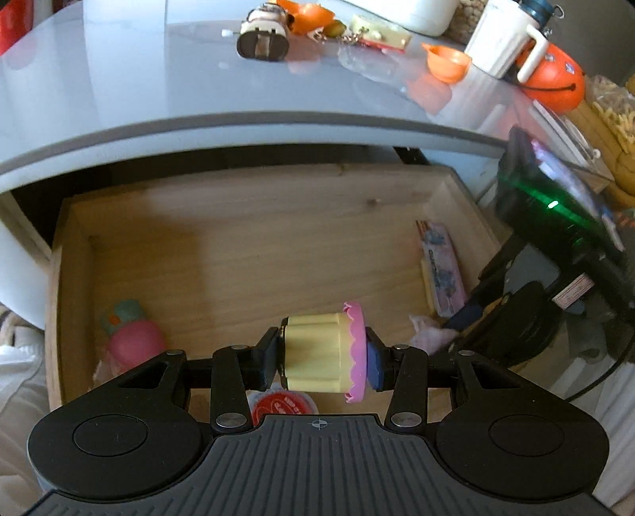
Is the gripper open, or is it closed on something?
The gripper is closed around an object.
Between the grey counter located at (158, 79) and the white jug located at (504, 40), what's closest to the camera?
grey counter
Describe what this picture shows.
A black gripper holds a pale yellow and pink item over an open wooden drawer containing a few things, below a shiny grey countertop with small items on it.
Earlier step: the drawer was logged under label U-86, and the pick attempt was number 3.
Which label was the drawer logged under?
U-86
